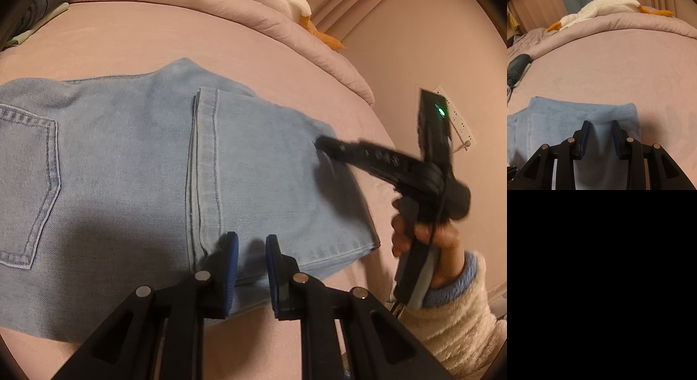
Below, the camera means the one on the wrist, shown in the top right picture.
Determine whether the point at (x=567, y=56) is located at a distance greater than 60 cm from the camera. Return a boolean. false
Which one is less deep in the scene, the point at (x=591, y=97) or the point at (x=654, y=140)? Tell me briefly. The point at (x=654, y=140) is closer.
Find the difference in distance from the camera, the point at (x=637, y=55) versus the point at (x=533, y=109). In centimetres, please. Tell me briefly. 3.6 cm.
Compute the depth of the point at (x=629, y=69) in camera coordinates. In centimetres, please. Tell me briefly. The depth is 17.3 cm.
